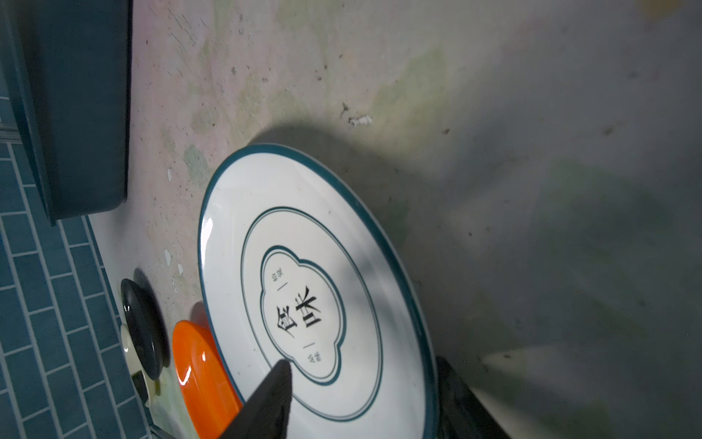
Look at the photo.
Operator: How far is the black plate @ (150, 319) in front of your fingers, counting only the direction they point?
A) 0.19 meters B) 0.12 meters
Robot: A
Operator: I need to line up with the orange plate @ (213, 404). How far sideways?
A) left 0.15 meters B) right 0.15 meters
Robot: A
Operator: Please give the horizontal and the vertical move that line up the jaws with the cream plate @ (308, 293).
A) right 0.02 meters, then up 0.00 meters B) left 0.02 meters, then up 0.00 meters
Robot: B
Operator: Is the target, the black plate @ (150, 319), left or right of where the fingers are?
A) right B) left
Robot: B
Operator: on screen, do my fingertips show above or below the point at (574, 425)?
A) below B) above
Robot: B
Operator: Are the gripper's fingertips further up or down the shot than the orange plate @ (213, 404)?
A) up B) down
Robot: A
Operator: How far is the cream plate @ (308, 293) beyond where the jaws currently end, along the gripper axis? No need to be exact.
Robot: 0.04 meters
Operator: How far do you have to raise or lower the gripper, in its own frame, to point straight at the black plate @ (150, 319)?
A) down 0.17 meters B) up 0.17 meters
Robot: A
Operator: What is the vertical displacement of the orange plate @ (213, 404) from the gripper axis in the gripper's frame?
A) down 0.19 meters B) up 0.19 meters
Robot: A
